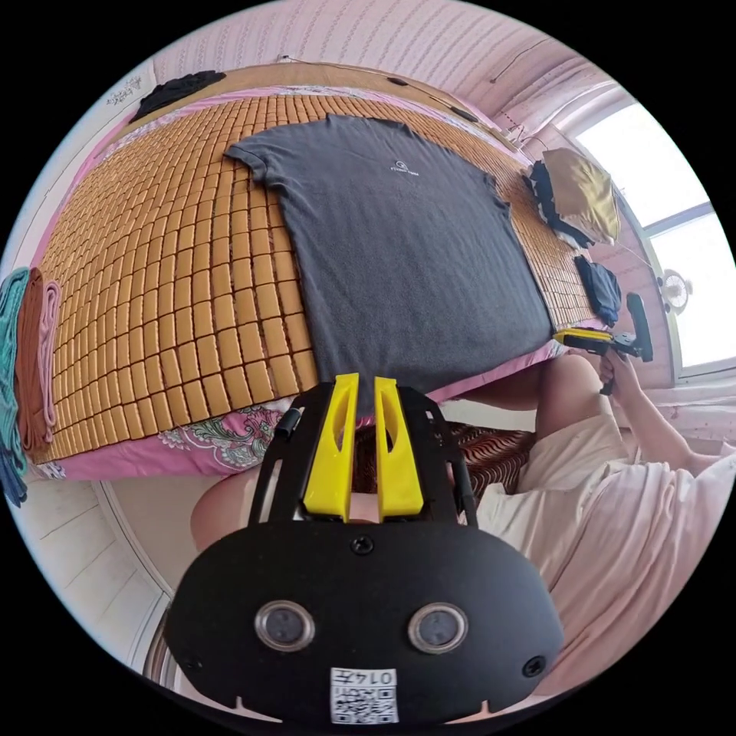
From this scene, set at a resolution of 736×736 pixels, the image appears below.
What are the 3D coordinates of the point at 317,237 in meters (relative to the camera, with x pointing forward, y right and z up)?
(0.302, -0.089, 0.223)

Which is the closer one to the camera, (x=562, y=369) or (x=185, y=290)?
(x=185, y=290)

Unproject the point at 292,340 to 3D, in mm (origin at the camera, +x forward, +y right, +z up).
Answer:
(280, -108, 46)

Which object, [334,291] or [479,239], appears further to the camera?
[479,239]

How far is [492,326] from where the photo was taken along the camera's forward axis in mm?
395

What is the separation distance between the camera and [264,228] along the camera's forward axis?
0.914 feet

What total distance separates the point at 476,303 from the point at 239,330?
42.0 centimetres

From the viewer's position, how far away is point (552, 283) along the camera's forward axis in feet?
1.795

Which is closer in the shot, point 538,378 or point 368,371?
point 368,371

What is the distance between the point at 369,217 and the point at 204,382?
38.8cm

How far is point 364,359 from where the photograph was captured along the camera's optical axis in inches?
11.98

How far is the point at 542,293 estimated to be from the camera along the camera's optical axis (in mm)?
491

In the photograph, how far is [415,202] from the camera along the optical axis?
0.382 m

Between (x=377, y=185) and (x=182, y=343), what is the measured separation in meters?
0.475

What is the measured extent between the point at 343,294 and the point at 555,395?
0.645 m

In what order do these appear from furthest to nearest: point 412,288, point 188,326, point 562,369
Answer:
point 562,369
point 412,288
point 188,326

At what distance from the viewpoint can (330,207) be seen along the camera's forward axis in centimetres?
31.5

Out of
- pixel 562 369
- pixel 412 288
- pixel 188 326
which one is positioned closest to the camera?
pixel 188 326

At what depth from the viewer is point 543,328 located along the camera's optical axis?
0.471 metres

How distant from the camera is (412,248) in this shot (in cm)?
35.8

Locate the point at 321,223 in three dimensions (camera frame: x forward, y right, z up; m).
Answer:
(0.306, -0.085, 0.256)

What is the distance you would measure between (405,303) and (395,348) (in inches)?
3.11
